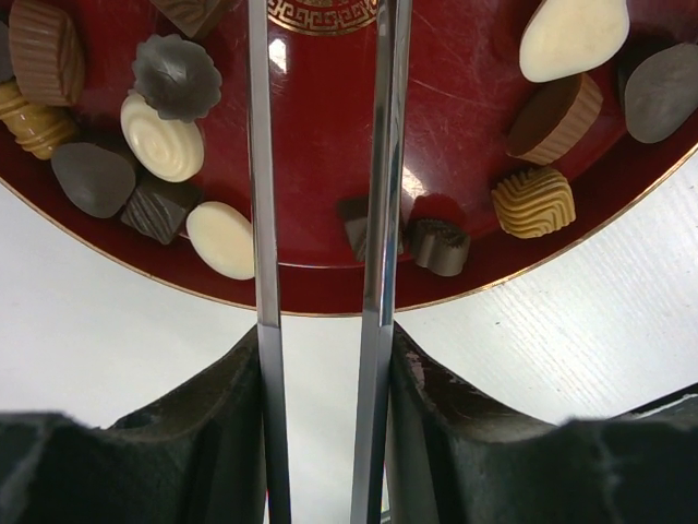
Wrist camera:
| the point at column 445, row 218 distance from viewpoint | 215 mm. |
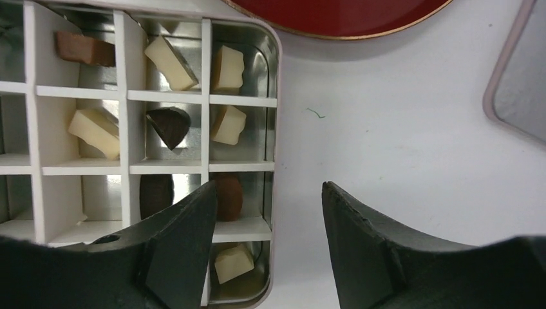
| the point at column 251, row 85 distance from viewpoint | 217 mm. |
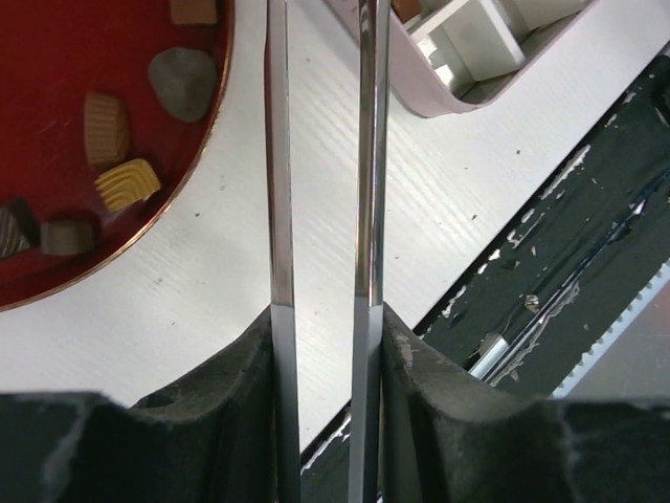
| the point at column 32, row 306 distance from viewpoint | 247 mm. |
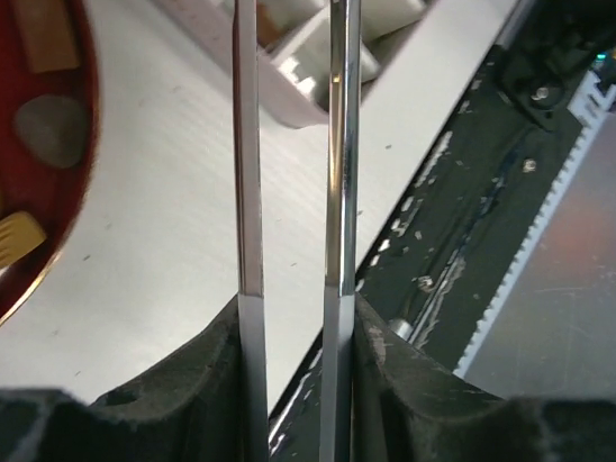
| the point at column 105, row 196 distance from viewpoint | 264 mm. |
